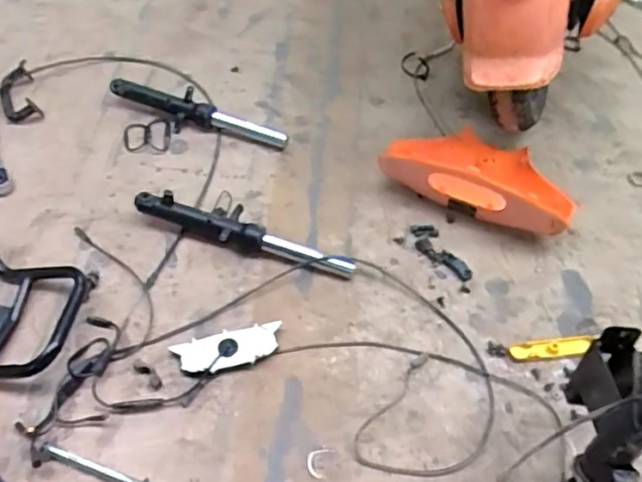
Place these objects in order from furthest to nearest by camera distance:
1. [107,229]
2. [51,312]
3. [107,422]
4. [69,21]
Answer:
[69,21], [107,229], [51,312], [107,422]

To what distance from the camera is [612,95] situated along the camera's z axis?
1.134 m

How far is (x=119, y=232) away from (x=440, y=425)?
54.8 centimetres

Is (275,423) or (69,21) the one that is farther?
(69,21)

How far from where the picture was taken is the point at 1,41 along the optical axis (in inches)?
42.14

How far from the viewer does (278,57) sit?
1.160m

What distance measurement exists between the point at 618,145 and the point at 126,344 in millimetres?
869

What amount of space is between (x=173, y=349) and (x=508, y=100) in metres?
0.610

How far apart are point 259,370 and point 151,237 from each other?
27.9 centimetres

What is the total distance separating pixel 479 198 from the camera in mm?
926

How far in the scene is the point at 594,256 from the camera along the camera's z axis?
938mm

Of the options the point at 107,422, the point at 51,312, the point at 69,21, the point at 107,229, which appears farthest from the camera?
the point at 69,21

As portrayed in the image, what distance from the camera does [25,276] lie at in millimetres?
849

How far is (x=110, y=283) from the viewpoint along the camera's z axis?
862 mm

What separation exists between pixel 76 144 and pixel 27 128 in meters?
0.098

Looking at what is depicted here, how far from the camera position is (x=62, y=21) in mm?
1139

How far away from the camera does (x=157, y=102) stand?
1.042 meters

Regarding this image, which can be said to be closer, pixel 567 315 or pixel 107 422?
pixel 107 422

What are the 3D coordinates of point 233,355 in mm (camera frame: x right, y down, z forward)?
(-116, 151, 793)

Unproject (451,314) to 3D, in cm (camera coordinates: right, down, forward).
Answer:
(18.6, 10.5, 87.6)

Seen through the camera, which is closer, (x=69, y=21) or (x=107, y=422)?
(x=107, y=422)

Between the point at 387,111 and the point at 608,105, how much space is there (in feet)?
1.309

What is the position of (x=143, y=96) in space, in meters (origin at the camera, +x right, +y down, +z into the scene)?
(-0.313, -0.253, 1.045)
